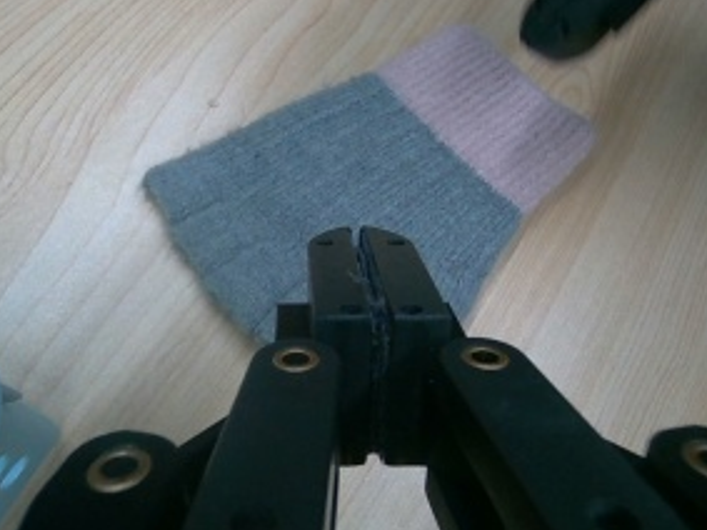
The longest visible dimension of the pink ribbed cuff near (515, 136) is 9 centimetres.
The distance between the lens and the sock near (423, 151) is 22 centimetres.
